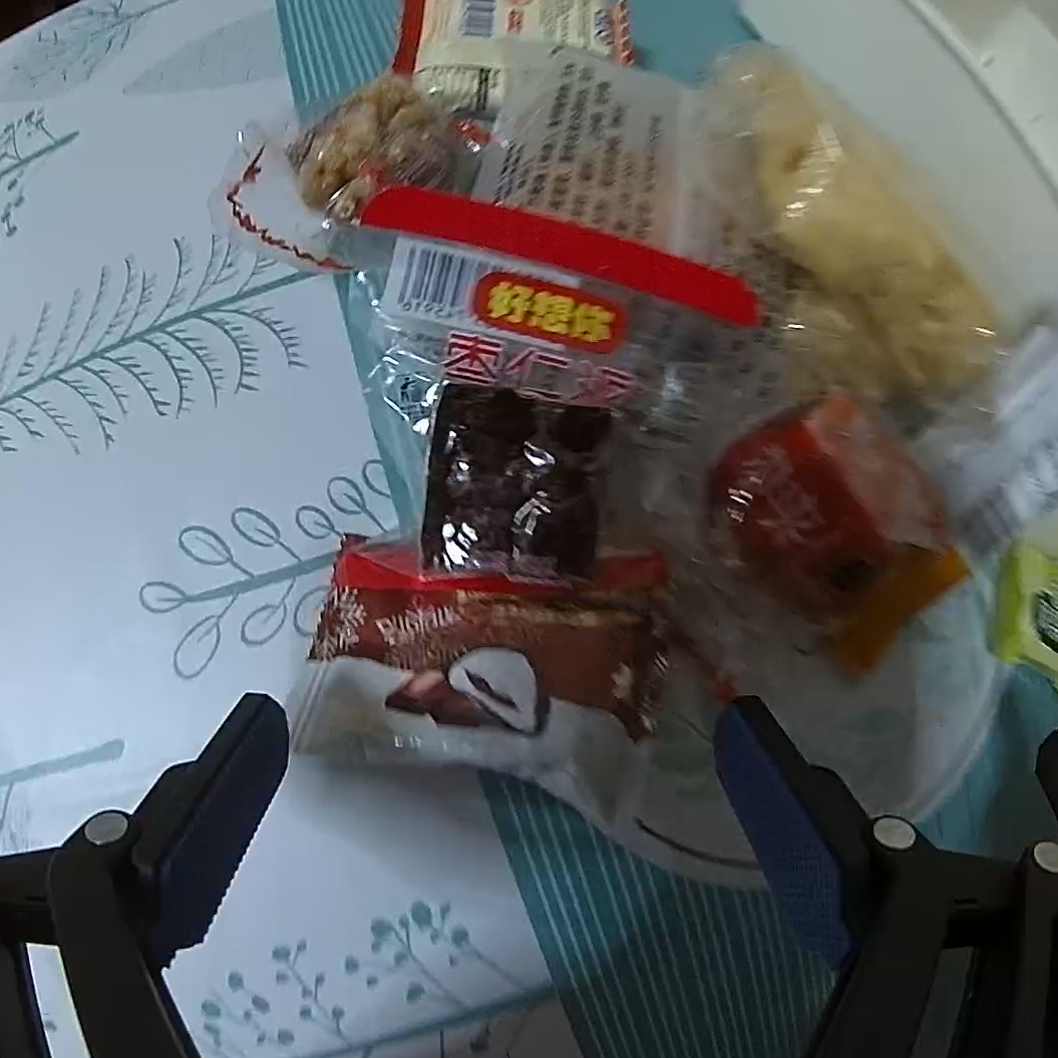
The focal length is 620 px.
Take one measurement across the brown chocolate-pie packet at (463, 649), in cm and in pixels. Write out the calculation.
Actual size ~ 8.2 cm
Opposite edges: (319, 614), (657, 696)
Apparent size = sqrt((657 - 319)**2 + (696 - 614)**2) = 348 px
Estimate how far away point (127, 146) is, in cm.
16.0
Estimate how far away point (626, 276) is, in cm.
12.0
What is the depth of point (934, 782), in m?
0.154
